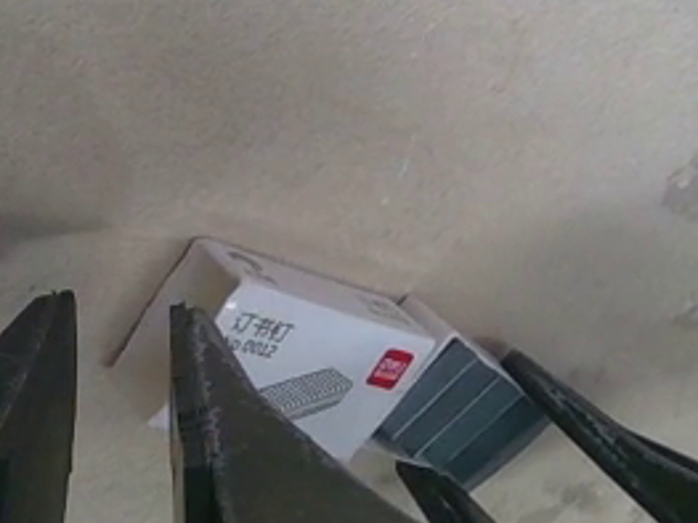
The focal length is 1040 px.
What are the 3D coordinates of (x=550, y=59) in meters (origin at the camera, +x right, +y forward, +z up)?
(0.037, 0.196, 0.038)

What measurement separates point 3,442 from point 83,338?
0.287 ft

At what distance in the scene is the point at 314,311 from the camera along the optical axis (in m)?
0.18

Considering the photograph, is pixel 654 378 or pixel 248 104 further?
pixel 654 378

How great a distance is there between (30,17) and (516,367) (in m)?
0.14

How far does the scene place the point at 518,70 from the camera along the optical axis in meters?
0.19

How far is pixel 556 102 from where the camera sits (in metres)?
0.20

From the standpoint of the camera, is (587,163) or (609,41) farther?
(587,163)

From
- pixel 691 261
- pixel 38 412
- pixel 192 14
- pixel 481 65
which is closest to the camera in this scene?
pixel 38 412

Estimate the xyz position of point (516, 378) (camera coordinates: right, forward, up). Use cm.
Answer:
(3.5, 23.7, -2.5)

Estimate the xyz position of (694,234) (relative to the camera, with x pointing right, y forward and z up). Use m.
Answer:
(0.082, 0.266, 0.007)

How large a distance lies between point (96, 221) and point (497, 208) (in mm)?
88

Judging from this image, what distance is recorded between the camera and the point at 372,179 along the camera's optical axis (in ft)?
0.62

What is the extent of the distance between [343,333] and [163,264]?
0.03 meters

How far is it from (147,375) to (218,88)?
0.193ft

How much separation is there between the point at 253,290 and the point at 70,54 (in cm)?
5.0

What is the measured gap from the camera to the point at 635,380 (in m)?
0.30

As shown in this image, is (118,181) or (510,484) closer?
(118,181)

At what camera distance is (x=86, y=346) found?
17.6 centimetres

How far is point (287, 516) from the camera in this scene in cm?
7.6

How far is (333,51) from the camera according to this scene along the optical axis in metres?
0.17

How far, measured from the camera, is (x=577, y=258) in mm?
243

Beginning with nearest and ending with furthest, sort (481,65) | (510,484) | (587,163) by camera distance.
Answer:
(481,65) → (587,163) → (510,484)
